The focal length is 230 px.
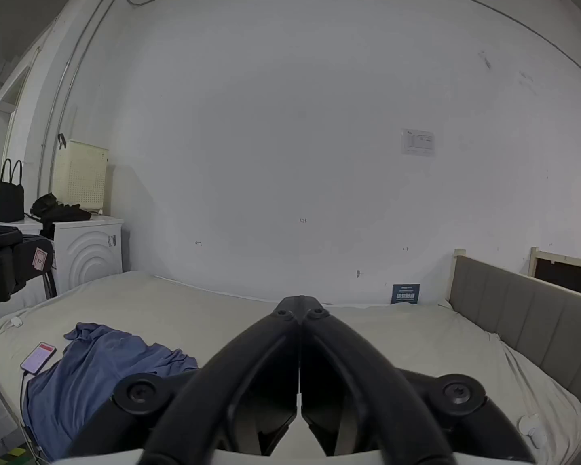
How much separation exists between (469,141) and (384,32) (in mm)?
973

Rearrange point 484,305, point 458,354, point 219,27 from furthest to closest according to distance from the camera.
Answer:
point 219,27, point 484,305, point 458,354

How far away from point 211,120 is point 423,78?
145.3 cm

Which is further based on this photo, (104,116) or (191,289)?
(104,116)

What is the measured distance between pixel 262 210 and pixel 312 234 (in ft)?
1.051

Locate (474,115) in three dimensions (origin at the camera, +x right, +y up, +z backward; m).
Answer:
(1.258, 0.748, -1.075)

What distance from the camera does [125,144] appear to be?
4.736 feet

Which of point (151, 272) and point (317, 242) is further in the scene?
point (151, 272)

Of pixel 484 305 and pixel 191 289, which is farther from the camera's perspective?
pixel 191 289

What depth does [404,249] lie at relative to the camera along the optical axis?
48.76 inches

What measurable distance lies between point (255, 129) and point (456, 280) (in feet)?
4.932

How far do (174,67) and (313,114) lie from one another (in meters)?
1.223

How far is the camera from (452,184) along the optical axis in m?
1.159

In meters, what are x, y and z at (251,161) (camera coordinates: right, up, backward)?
(-0.235, 0.421, -1.310)

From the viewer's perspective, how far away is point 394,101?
1154 millimetres

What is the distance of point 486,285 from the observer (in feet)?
2.627

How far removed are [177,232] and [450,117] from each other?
195.7 cm

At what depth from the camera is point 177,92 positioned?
1.346 meters

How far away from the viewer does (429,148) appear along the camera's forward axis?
115.8cm

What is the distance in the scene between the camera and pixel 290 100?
1.243 m

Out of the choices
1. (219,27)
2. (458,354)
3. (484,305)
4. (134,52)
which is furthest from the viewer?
(134,52)

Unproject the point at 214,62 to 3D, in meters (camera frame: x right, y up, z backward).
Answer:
(-0.569, 1.210, -1.290)

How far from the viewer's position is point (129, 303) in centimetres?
91.3
